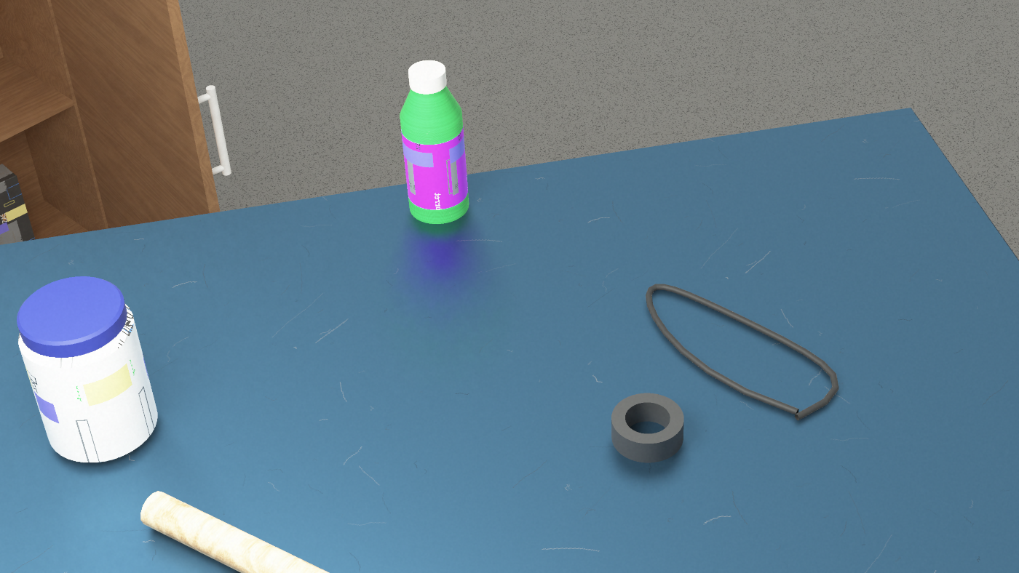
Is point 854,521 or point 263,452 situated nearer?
point 854,521

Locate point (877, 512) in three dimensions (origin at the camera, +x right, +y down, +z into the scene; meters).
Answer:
(0.249, 0.153, 1.108)

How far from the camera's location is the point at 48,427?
1165mm

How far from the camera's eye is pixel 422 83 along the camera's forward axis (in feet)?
4.274

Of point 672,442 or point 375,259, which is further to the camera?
point 375,259

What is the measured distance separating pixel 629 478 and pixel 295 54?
92.66 inches

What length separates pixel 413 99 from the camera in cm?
131.8

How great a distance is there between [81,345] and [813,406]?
0.517 metres

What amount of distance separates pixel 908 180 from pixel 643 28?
2023mm

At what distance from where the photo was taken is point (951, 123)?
10.024 ft

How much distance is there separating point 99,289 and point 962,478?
0.614 m

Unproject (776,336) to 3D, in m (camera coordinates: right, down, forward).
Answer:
(0.203, 0.038, 1.243)

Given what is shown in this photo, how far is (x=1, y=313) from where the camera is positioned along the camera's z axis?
1313mm

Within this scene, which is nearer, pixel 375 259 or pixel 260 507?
pixel 260 507

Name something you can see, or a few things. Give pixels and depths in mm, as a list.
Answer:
- bottle [434,147]: 1329 mm

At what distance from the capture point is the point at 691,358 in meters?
1.229

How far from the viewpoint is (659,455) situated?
1.150 metres

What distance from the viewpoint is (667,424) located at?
46.17 inches
